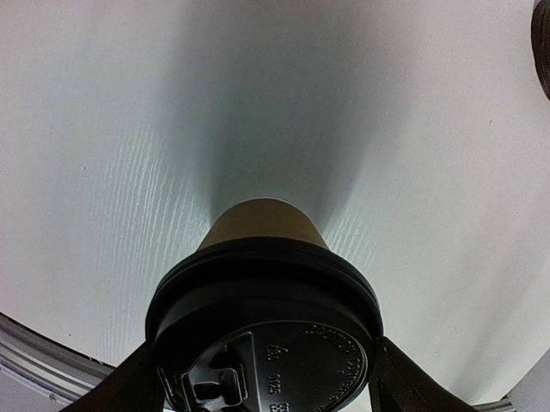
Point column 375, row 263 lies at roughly 7.4 inches from the camera.
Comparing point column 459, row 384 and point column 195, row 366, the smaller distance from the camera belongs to point column 195, row 366.
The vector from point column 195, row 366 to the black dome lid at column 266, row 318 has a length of 1.1 inches.
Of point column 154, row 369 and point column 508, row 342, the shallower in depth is point column 154, row 369.
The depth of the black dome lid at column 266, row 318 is 2.9 inches.
